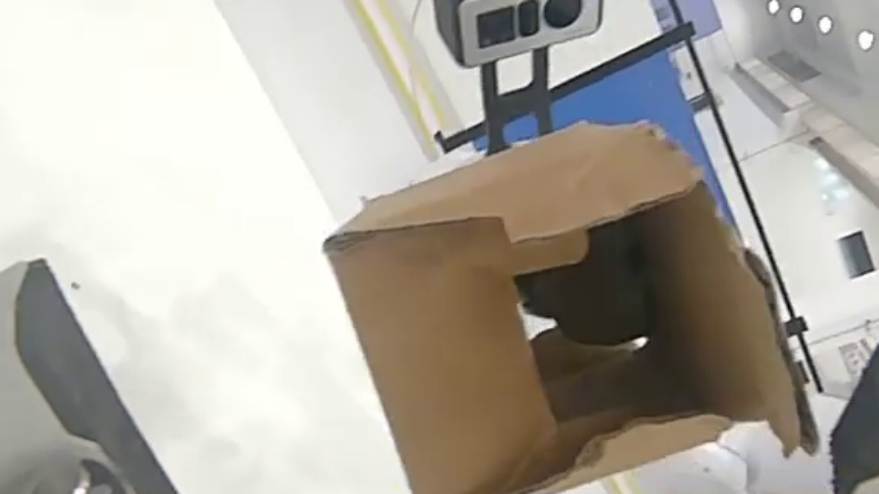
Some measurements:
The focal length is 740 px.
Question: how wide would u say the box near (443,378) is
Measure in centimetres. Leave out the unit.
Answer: 9.1

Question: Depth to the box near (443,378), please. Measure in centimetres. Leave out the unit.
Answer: 17.9

